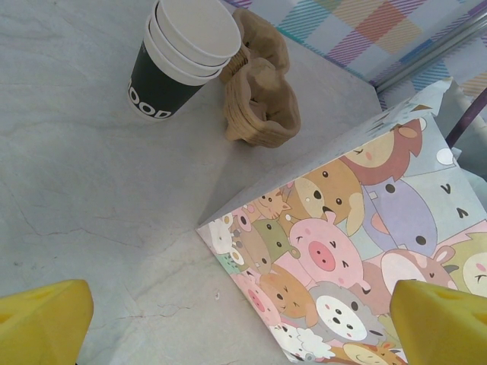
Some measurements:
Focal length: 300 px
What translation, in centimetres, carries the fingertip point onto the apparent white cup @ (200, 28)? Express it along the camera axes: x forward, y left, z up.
(18.4, 3.7, 18.0)

